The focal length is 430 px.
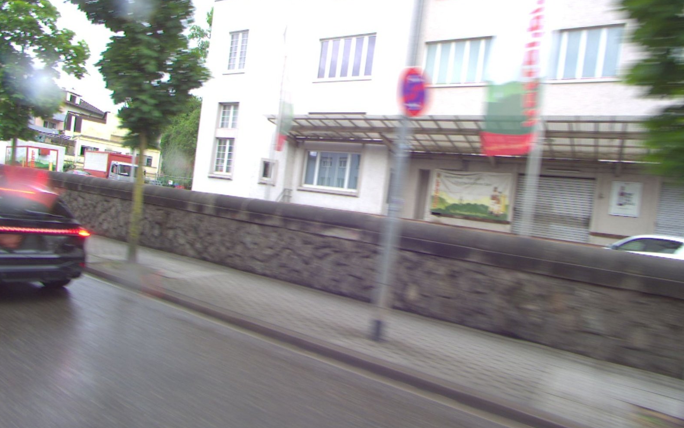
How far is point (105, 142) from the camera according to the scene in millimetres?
62260

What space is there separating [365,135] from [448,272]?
44.5ft

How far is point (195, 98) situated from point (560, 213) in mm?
15405

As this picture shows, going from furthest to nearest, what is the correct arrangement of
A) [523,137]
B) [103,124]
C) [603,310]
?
1. [103,124]
2. [523,137]
3. [603,310]

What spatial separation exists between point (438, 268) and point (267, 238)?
363 cm

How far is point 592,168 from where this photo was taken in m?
16.8

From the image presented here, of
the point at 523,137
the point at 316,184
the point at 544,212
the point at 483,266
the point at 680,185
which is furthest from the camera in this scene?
the point at 316,184

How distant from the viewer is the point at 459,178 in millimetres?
19519

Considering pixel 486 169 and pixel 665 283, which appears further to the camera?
pixel 486 169

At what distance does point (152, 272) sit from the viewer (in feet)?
25.4

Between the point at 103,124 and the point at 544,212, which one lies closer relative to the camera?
the point at 544,212

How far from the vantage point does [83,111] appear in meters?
74.9

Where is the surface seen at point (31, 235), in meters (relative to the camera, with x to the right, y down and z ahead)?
(-3.62, 0.24, 5.03)

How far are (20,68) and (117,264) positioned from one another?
672 centimetres

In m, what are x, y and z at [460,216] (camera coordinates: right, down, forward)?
(5.40, 0.11, 19.38)

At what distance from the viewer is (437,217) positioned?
65.5 feet

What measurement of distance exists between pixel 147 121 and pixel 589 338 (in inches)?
312

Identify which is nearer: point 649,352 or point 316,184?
point 649,352

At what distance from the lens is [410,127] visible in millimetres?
5163

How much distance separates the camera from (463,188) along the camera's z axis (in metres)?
19.4

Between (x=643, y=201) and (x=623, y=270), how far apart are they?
13.0m

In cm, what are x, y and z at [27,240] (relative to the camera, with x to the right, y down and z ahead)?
(-365, 30, 500)

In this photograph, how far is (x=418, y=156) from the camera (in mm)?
20298
